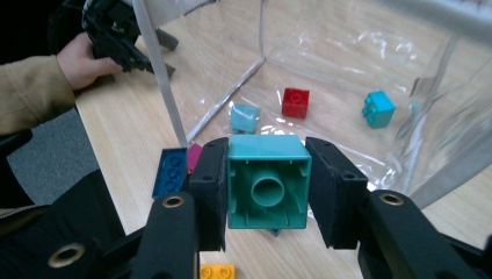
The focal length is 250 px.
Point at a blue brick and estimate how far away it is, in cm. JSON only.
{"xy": [378, 109], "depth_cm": 28.6}
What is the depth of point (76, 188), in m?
0.38
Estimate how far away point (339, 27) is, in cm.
44.7
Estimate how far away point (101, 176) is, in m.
0.39
